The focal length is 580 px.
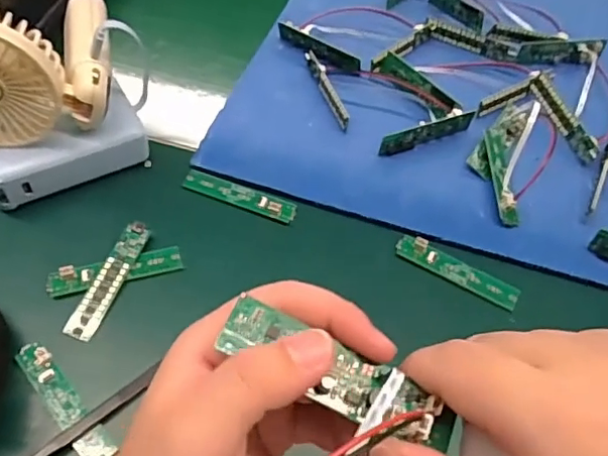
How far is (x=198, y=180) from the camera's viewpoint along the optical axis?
42.3 cm

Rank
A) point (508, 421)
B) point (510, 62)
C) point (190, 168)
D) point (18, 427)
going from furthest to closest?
point (510, 62) → point (190, 168) → point (18, 427) → point (508, 421)

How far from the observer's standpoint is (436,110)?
0.469 meters

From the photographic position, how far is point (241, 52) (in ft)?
1.688

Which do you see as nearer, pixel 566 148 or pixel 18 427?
pixel 18 427

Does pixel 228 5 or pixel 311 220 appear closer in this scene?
pixel 311 220

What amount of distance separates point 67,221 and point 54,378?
0.121 m

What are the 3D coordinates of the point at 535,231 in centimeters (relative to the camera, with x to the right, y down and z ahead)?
(16.4, 0.2, 41.6)

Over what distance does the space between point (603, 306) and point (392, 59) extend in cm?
25.1

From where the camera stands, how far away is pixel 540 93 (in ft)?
1.570

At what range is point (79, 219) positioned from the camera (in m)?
0.409

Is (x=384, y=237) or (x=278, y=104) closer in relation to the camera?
(x=384, y=237)

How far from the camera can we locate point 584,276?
1.316ft

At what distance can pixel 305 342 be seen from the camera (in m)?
0.182

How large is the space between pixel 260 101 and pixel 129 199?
132 millimetres

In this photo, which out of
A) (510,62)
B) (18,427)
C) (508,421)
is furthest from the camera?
(510,62)

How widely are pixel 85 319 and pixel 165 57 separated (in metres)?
0.249

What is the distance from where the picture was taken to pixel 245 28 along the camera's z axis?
533mm

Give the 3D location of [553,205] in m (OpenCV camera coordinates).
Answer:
(0.182, -0.017, 0.431)

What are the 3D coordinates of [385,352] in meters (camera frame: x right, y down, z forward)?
(0.028, 0.042, 0.198)

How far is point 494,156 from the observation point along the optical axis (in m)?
0.441

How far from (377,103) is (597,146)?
0.561ft

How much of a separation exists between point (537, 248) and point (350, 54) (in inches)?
8.61
